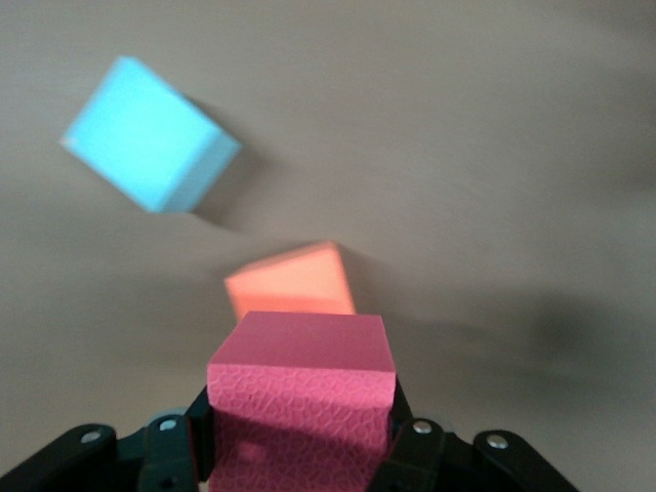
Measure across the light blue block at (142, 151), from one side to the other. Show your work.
Actual size ≈ 6.0 cm
Edges: (115, 186), (184, 98)
Size in the image = √((184 - 115)² + (186 - 98)²) = 112 px
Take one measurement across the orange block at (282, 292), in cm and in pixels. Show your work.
Actual size ≈ 6.4 cm
Edges: (232, 306), (345, 276)
Size in the image = √((345 - 232)² + (306 - 276)²) = 117 px
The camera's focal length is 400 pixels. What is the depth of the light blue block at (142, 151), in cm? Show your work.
Depth = focal length × actual size / size in the image = 400 × 6.0 / 112 = 21.4 cm
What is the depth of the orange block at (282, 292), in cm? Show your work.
Depth = focal length × actual size / size in the image = 400 × 6.4 / 117 = 21.9 cm
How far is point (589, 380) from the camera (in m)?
0.29
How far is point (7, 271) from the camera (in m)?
0.27
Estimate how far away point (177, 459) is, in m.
0.09
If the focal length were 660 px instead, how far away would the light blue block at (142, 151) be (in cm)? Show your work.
Depth = focal length × actual size / size in the image = 660 × 6.0 / 112 = 35.4 cm
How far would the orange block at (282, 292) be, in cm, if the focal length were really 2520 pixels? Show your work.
Depth = focal length × actual size / size in the image = 2520 × 6.4 / 117 = 137.8 cm
